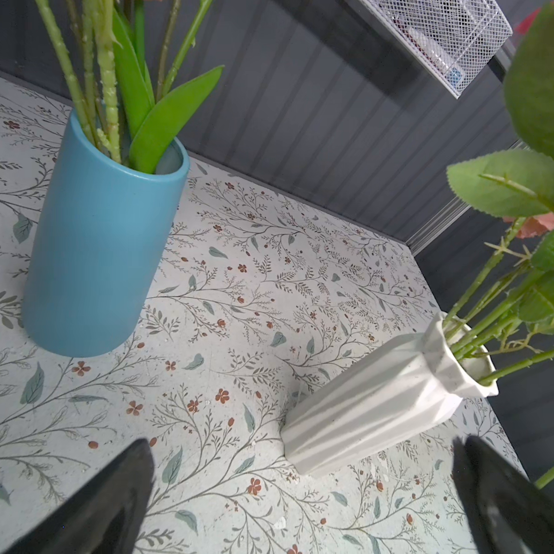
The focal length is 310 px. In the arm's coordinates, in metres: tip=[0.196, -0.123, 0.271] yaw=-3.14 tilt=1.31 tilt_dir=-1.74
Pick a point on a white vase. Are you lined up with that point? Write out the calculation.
White vase: at (405, 387)
Spot straight below the gripper: below the image
Error right in the image ~ 0.151 m
Error up in the image ~ 0.095 m
Image right, in the arm's axes = (cos(yaw), sin(yaw)) = (cos(-3.14), sin(-3.14)) = (-1.000, -0.002)
Image up, in the arm's axes = (-sin(yaw), cos(yaw)) = (0.002, -1.000)
Move = error right * image right + error up * image up = 0.151 * (-1.000, -0.002) + 0.095 * (0.002, -1.000) = (-0.151, -0.095) m
New position = tip + move = (0.196, -0.123) + (-0.151, -0.095) = (0.045, -0.218) m
Length of the move = sqrt((-0.151)**2 + (-0.095)**2) = 0.178 m
Lined up (within 0.02 m)? 0.178 >= 0.02, so no
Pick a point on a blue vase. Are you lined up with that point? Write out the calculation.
Blue vase: at (109, 206)
Spot straight below the gripper: below the image
Error right in the image ~ -0.099 m
Error up in the image ~ 0.139 m
Image right, in the arm's axes = (cos(yaw), sin(yaw)) = (cos(-3.14), sin(-3.14)) = (-1.000, -0.002)
Image up, in the arm's axes = (-sin(yaw), cos(yaw)) = (0.002, -1.000)
Move = error right * image right + error up * image up = -0.099 * (-1.000, -0.002) + 0.139 * (0.002, -1.000) = (0.099, -0.139) m
New position = tip + move = (0.196, -0.123) + (0.099, -0.139) = (0.295, -0.262) m
Length of the move = sqrt(0.099**2 + (-0.139)**2) = 0.171 m
Lined up (within 0.02 m)? 0.171 >= 0.02, so no
